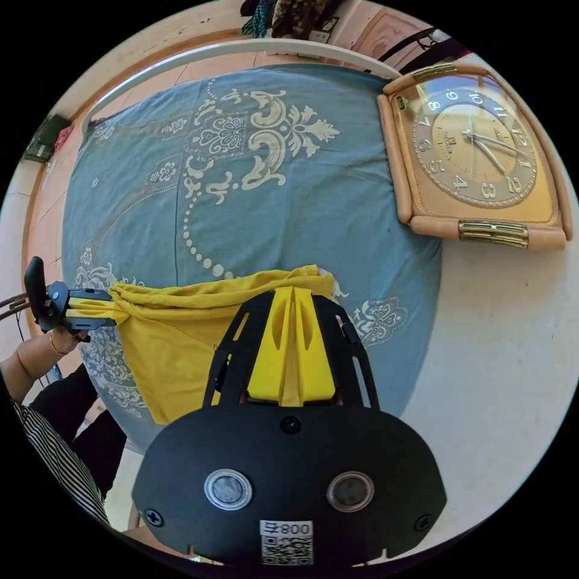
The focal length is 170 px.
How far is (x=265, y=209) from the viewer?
0.26m

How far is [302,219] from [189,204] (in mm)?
205

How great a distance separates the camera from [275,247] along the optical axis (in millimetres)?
279

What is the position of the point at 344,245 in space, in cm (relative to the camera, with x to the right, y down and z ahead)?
(9.7, -8.9, 29.3)

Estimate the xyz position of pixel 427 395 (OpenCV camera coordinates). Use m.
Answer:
(0.437, 0.325, 0.377)

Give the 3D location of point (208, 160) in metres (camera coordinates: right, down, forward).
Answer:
(-0.152, -0.242, 0.227)

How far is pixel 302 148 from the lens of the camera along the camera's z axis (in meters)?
0.24

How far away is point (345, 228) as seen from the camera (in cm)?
28.6

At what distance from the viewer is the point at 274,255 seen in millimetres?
282

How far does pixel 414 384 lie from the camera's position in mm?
398

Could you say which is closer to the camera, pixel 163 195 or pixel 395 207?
pixel 163 195

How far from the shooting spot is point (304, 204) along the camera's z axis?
10.57 inches

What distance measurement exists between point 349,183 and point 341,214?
2.67 inches

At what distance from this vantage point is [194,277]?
269 millimetres

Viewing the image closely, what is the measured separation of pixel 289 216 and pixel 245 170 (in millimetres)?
115

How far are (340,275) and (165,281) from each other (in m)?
0.33

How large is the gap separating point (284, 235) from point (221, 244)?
11.0 centimetres

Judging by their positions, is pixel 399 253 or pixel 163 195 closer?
pixel 163 195

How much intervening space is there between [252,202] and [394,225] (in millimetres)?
281

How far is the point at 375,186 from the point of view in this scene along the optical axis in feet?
0.89

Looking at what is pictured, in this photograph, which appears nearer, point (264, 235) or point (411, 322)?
point (264, 235)
